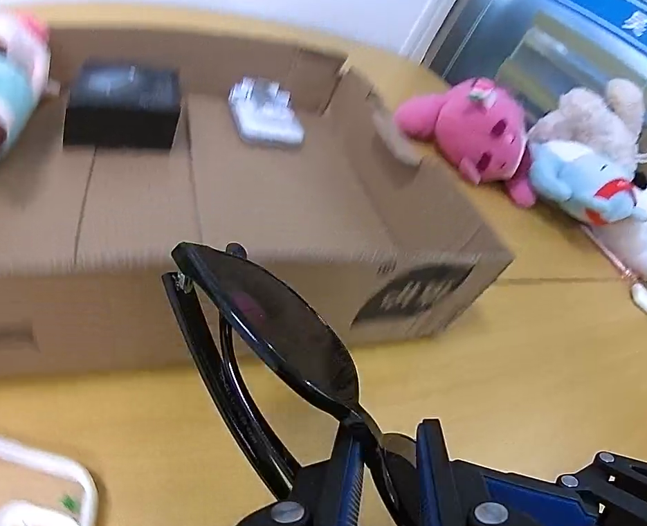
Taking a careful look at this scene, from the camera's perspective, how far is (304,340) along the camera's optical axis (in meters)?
0.121

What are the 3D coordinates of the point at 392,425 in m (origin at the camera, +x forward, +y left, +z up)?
(0.240, -0.040, -0.097)

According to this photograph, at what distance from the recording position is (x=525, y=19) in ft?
2.703

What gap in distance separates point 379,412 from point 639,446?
0.924 feet

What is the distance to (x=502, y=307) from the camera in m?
0.367

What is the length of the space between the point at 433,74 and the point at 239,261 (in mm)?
1038

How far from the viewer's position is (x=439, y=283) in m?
0.240

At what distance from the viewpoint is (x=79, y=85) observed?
0.979ft

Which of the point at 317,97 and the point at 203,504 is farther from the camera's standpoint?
the point at 317,97

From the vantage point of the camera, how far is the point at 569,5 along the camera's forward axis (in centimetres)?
71.0

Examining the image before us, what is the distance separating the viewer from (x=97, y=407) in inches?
7.36

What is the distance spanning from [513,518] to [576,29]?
993 millimetres

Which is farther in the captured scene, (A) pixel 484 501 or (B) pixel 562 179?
(B) pixel 562 179

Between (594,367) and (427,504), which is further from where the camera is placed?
(594,367)

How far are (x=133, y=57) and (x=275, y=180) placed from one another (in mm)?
220

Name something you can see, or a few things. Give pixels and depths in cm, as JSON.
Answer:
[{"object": "small black box", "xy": [122, 104], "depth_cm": 30.1}, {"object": "light blue plush", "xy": [585, 184], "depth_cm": 49.1}, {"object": "long brown cardboard box", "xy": [277, 225], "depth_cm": 32.6}, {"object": "pale wooden table", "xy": [560, 392], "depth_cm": 31.1}, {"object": "pink plush toy", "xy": [474, 132], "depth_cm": 50.3}, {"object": "white plush", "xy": [643, 239], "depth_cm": 52.1}]

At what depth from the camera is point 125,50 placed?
37.3 cm

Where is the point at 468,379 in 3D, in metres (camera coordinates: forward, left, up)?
(0.288, -0.104, -0.084)
